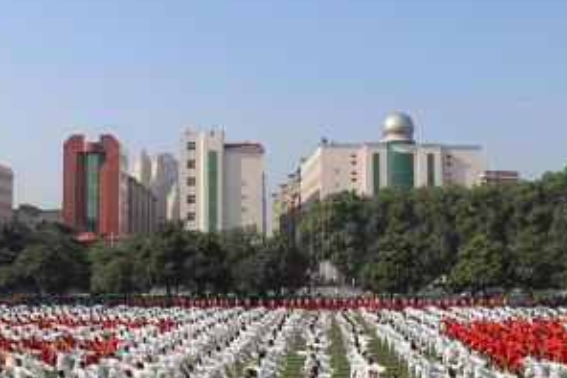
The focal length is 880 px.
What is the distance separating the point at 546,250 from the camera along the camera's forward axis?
212 ft

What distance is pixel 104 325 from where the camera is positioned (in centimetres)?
3504

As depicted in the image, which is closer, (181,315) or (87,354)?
(87,354)

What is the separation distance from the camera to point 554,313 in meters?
42.5

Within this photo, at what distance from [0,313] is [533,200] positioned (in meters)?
45.1

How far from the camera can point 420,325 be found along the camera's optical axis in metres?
34.2

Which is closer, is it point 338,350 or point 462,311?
point 338,350

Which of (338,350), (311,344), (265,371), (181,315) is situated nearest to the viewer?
(265,371)

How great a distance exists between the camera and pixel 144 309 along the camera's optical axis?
47.2 meters

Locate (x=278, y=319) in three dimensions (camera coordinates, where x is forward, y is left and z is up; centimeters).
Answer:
(4067, 23, -609)

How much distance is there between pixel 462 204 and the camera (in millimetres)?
73353

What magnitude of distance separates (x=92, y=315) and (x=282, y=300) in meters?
24.8

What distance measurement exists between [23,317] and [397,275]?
28.7m

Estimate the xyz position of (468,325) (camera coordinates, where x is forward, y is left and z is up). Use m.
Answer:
(32.92, -6.95, -5.13)

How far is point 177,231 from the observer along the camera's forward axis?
6311cm

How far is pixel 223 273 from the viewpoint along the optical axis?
6275 centimetres

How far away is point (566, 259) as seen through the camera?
64.1 m

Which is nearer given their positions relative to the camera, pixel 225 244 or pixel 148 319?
pixel 148 319

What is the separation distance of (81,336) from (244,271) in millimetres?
33821

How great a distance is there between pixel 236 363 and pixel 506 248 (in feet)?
134

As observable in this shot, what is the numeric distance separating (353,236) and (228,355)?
53314 mm

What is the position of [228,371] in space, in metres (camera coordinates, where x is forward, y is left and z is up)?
(24.41, 1.53, -5.12)

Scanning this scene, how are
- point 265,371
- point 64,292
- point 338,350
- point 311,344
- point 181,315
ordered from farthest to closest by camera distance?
point 64,292
point 181,315
point 338,350
point 311,344
point 265,371
